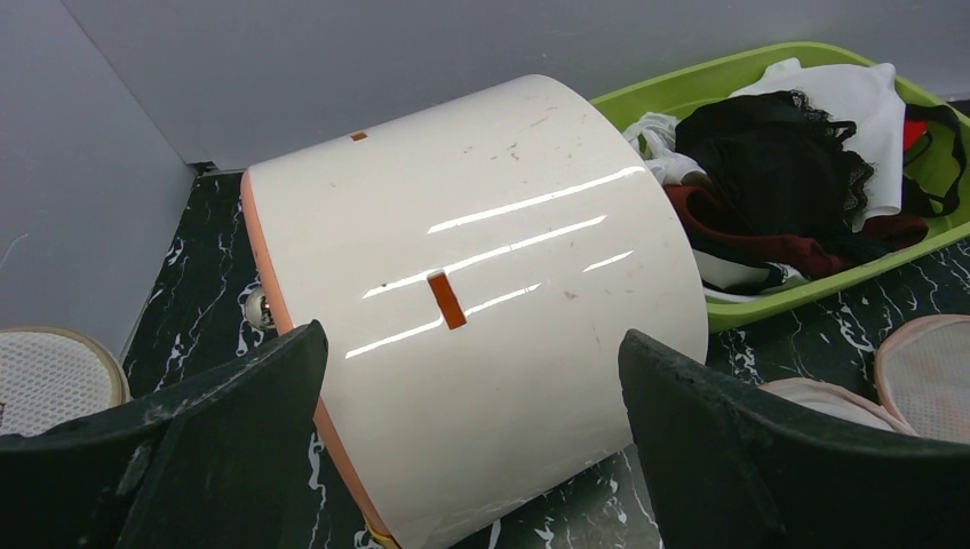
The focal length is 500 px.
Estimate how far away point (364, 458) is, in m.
0.181
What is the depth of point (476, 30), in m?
0.518
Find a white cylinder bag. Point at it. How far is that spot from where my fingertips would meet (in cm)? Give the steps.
Where the fingertips would meet: at (469, 341), depth ≈ 14.9 cm
White cylinder bag: at (466, 231), depth ≈ 20.0 cm
Forward = object depth − fingertip depth = 20.0 − 14.9 = 5.1 cm
Right of the fingertips ≈ -0.2 cm
Down from the fingertips ≈ -3.8 cm
Total distance = √(forward² + right² + down²) = √(5.1² + (-0.2)² + (-3.8)²) = 6.4 cm
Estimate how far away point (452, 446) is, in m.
0.193
